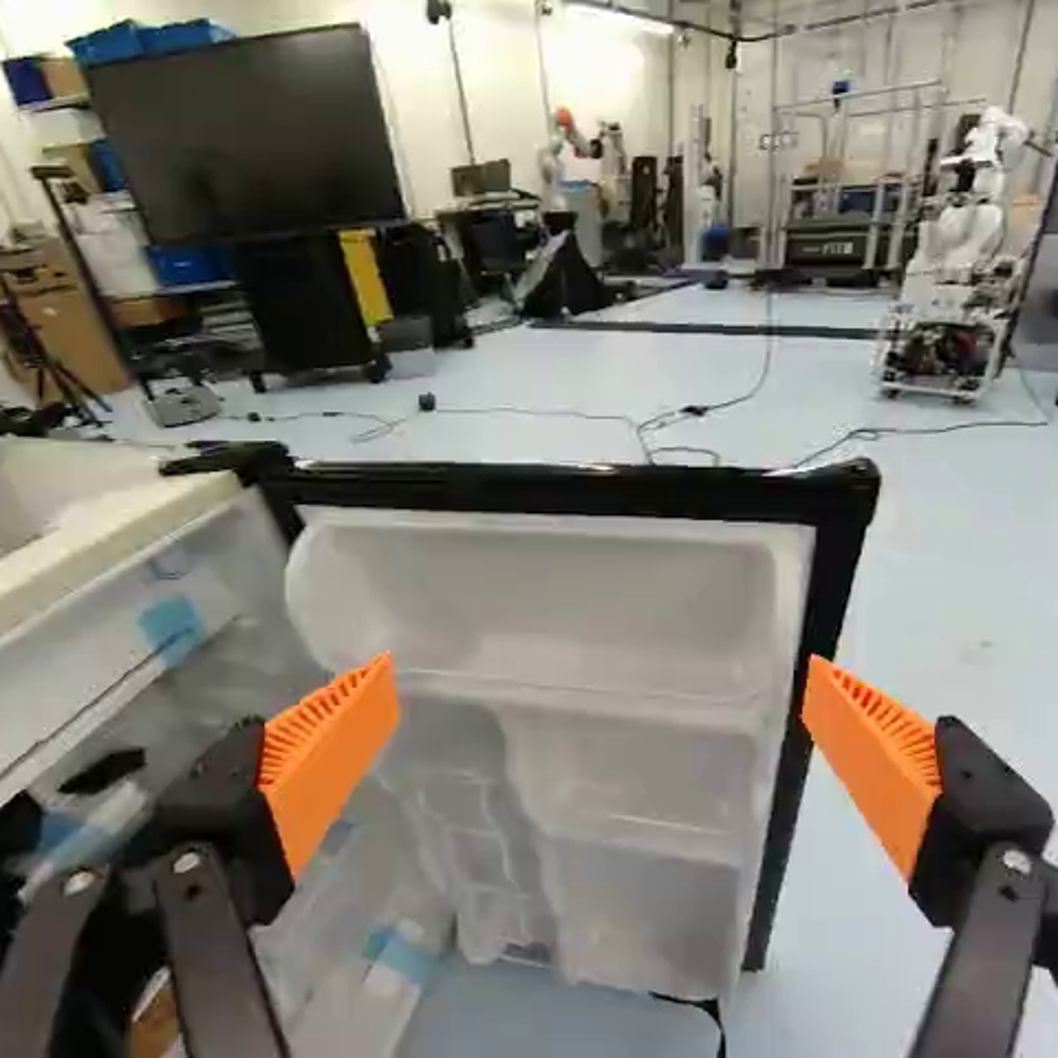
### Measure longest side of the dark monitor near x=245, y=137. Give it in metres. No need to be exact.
Around 1.59 m

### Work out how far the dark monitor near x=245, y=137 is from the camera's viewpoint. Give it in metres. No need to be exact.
Around 2.99 m

